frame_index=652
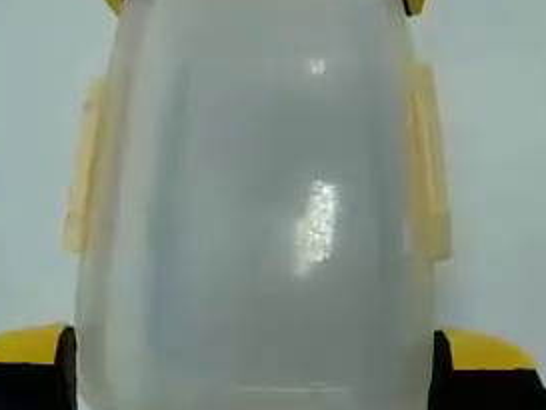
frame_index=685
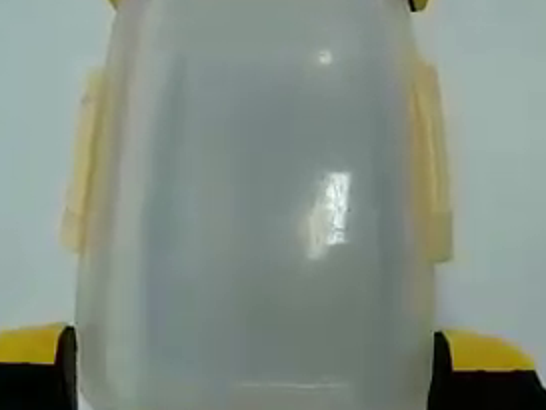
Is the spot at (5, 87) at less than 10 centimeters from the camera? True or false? False.
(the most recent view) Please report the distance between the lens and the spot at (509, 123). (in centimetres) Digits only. 18.5
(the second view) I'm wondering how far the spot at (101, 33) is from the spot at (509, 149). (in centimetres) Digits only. 23.8
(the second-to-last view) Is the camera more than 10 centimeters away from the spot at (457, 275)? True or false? True.
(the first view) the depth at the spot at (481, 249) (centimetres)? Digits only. 17.9
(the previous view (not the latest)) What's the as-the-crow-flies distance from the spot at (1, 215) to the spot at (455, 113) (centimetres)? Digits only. 25.9
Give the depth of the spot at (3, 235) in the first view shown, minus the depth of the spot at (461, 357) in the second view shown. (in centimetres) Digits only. 11.9
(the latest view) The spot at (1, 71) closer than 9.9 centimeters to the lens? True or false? False.
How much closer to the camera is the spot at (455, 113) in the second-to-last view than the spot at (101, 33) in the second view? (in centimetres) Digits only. 3.2
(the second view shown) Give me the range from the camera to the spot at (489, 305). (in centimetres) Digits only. 17.1
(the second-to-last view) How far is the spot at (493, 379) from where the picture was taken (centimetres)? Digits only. 8.1
